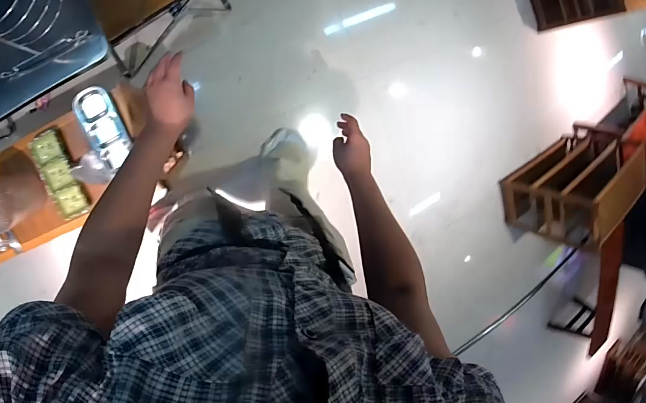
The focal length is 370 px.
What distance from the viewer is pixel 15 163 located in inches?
24.93

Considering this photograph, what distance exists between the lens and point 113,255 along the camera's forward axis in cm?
36.6

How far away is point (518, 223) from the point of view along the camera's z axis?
187.7 centimetres

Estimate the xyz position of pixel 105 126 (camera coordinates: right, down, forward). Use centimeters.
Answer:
(-45.5, -14.9, 67.0)

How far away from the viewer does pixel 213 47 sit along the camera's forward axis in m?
1.286

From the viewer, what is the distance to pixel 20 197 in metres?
0.646

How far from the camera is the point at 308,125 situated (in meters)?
1.422

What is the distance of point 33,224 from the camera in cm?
66.4

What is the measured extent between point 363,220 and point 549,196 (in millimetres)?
1432

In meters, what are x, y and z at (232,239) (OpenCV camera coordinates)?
(-0.115, 0.051, 0.464)

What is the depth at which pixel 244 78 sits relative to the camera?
1.325 meters

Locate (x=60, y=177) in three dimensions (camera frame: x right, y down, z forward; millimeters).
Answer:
(-565, -36, 658)

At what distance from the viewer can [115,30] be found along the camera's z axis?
107.5 cm

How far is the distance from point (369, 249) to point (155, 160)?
32.9 centimetres

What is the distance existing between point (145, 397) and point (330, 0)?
1578 mm

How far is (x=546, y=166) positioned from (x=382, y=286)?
5.132 feet
